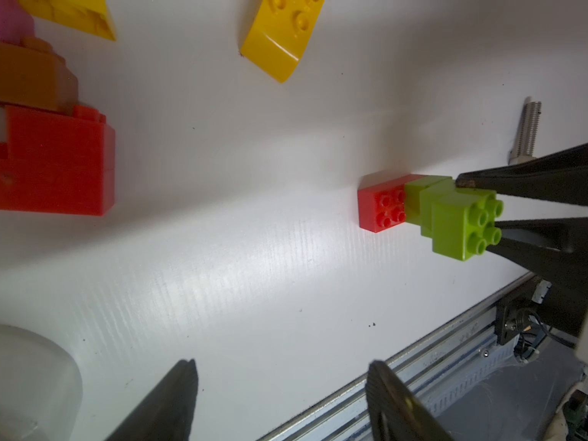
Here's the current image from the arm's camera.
### Does the brown brick at pixel (0, 75) come before or after the image centre in a right-to-left scan?
after

### Suppose a hand presses on the camera-view right side of the brown brick at pixel (0, 75) and shoves it sideways; will the brown brick at pixel (0, 75) go toward the gripper or away from the gripper?
away from the gripper

